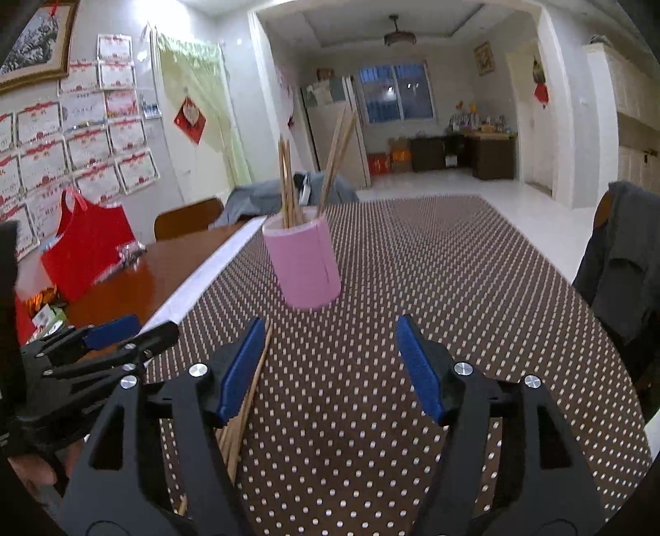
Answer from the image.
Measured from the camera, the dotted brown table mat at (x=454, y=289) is 300 millimetres away.
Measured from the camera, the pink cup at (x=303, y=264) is 298 millimetres away.
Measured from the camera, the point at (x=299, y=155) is 2859 millimetres away.
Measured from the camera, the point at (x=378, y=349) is 243 millimetres away.
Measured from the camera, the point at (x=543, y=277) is 264 millimetres away.
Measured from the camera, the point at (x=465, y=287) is 298 millimetres away.
